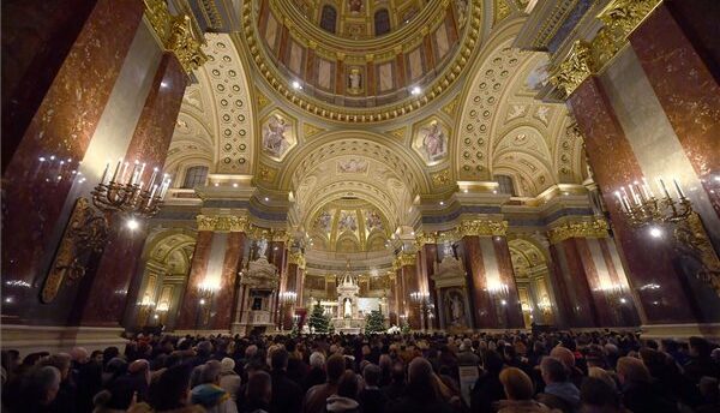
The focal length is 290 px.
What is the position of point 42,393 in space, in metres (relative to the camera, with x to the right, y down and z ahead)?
(-2.03, 1.19, 1.85)

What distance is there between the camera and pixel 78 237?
3.92m

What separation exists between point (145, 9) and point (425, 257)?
14455mm

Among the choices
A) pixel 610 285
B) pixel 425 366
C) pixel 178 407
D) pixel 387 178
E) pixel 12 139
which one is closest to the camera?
pixel 178 407

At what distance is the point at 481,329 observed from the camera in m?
12.9

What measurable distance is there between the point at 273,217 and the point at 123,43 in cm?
1192

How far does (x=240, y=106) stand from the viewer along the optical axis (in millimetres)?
13992

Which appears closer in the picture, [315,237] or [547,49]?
[547,49]

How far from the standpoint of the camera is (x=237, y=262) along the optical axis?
1320 centimetres

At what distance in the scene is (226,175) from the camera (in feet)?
48.1

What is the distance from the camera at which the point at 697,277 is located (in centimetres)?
459

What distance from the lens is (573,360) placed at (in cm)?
349

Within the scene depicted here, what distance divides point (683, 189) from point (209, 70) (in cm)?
1536

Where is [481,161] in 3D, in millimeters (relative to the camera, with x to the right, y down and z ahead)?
(6827, -2522, 16234)

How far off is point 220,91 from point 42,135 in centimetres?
1132

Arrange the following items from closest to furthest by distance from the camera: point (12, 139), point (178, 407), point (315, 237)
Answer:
point (178, 407), point (12, 139), point (315, 237)

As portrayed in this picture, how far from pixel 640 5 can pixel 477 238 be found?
1070 centimetres

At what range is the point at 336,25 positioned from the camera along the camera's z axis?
20.6 meters

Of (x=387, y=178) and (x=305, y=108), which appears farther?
(x=387, y=178)

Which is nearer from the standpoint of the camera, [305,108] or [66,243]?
[66,243]

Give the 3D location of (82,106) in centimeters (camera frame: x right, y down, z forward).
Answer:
(-379, -137, 396)

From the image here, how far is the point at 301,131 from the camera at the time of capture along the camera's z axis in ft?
57.3

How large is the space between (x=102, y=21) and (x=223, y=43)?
8.70 metres
